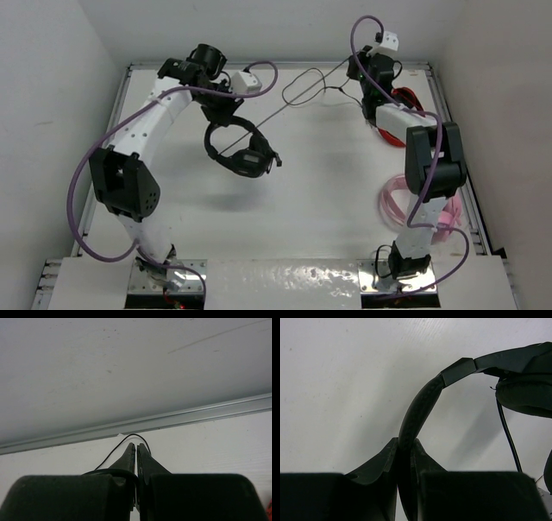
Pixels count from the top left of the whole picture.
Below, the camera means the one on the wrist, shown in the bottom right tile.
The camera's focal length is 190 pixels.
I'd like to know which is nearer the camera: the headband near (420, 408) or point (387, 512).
point (387, 512)

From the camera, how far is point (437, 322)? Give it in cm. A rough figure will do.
about 28cm

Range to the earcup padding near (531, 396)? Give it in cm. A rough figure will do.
about 13cm

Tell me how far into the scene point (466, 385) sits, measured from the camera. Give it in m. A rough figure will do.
about 0.32m

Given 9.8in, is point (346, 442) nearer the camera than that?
nope

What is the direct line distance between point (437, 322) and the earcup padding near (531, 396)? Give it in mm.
about 210mm

